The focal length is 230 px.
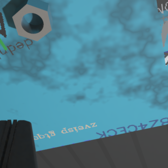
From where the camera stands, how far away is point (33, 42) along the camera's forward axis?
0.191 metres

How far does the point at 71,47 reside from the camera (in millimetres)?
196

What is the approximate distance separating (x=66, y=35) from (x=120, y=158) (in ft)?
0.674

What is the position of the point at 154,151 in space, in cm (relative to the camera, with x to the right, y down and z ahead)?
(9.2, 8.8, 31.0)

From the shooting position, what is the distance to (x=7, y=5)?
168mm

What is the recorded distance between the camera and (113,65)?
0.691 ft

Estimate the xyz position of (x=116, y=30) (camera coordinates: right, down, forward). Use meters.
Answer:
(0.026, -0.043, 0.187)

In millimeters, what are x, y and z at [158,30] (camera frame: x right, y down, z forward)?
(58, -43, 189)

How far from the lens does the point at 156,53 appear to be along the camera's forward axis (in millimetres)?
204

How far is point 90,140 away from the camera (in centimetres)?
29.0

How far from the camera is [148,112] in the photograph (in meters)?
0.255

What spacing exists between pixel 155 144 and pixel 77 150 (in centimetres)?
10.0

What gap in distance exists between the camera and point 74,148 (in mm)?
301

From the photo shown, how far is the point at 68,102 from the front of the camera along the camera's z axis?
240 mm
